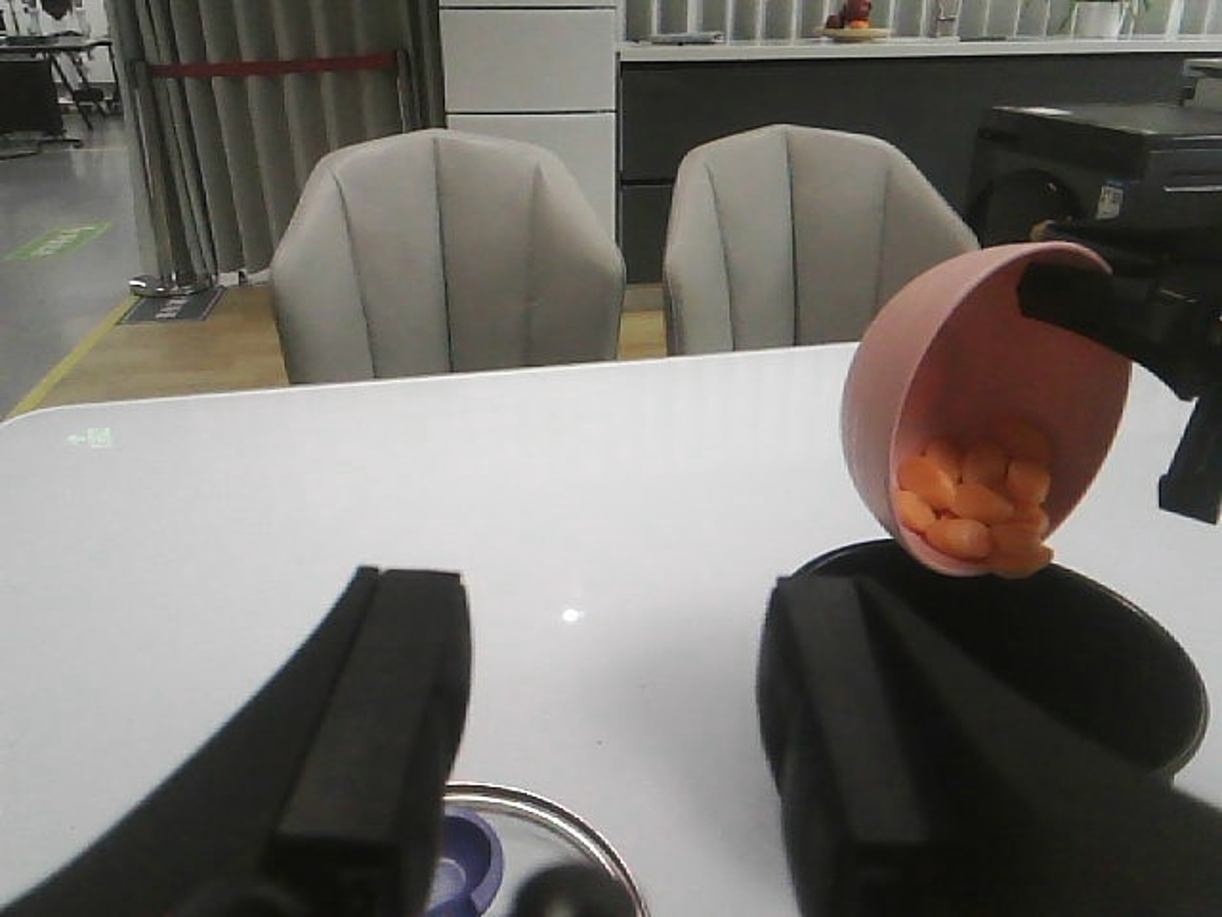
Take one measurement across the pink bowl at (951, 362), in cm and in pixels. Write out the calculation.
True size ≈ 12.1 cm
Edges: (842, 442), (1127, 379)
Size in pixels = sqrt((1127 - 842)^2 + (442 - 379)^2) = 292 px
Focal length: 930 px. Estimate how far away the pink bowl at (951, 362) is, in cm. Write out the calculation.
Depth = focal length * true size / size in pixels = 930 * 12.1 / 292 = 38.5 cm
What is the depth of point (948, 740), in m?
0.078
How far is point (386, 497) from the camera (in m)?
0.697
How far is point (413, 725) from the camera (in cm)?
8.1
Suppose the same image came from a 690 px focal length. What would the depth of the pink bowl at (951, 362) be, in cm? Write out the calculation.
Depth = focal length * true size / size in pixels = 690 * 12.1 / 292 = 28.6 cm
